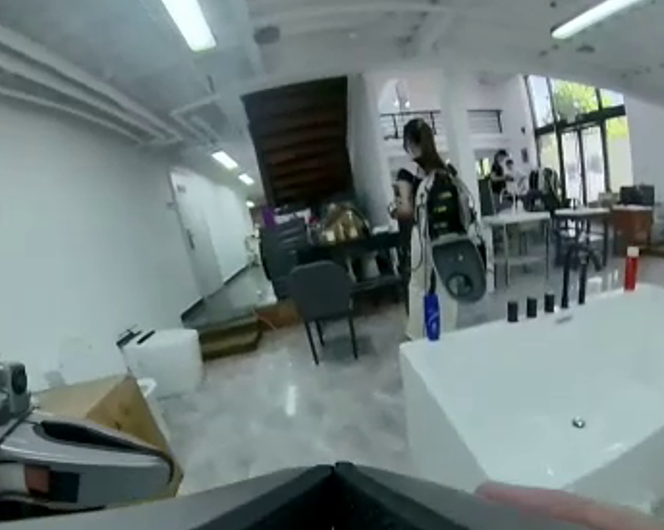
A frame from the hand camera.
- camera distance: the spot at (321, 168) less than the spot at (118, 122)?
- no
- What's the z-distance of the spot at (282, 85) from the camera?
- about 9.5 feet
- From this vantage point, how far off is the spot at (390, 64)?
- about 9.2 feet
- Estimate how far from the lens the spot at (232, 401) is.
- about 6.2 feet
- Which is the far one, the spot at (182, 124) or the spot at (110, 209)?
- the spot at (182, 124)
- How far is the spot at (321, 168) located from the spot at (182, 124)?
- about 6.6 feet
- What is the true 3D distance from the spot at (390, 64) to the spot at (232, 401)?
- about 11.4 feet
